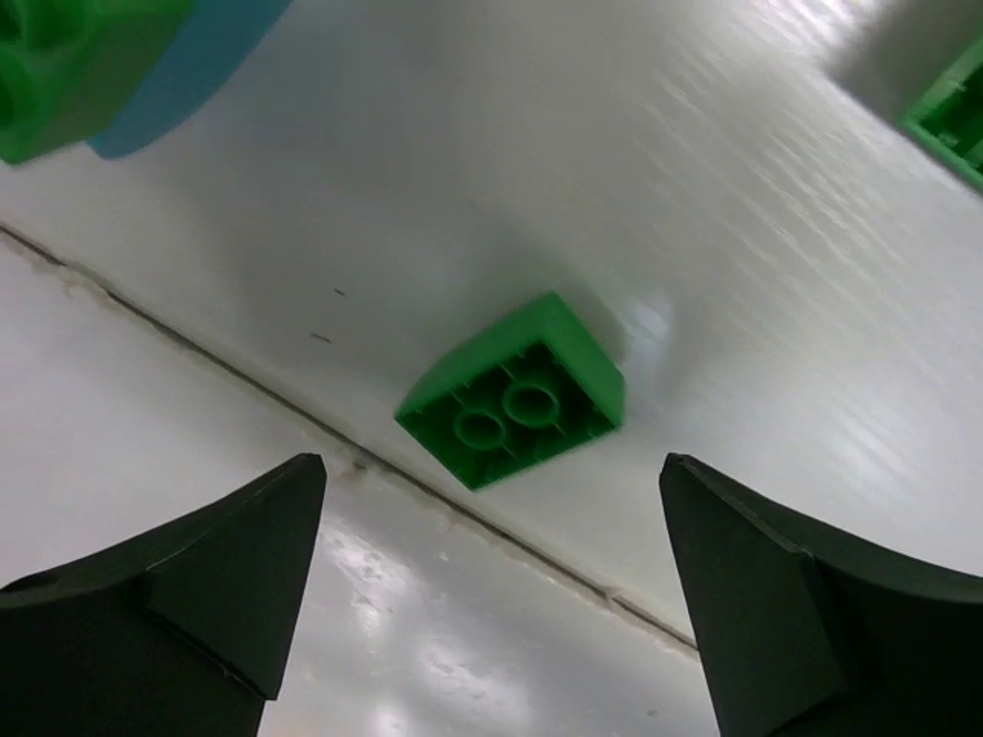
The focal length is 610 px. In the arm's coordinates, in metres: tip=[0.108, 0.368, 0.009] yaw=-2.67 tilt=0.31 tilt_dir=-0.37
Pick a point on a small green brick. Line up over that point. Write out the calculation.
Small green brick: at (530, 390)
Going straight down, the gripper lands at: (496, 447)
Gap right in the image ≈ 0.008 m
Gap up in the image ≈ 0.017 m
Image right, in the arm's axes = (cos(yaw), sin(yaw)) = (cos(-2.67), sin(-2.67)) = (-0.891, -0.454)
Image up, in the arm's axes = (-sin(yaw), cos(yaw)) = (0.454, -0.891)
Move = gap right × image right + gap up × image up = 0.008 × (-0.891, -0.454) + 0.017 × (0.454, -0.891) = (0.001, -0.019) m
New position = tip + move = (0.108, 0.368) + (0.001, -0.019) = (0.109, 0.349) m
Length of the move = √(0.001² + (-0.019)²) = 0.019 m
Lined up to begin with (within 0.02 m)? 0.019 < 0.02, so yes
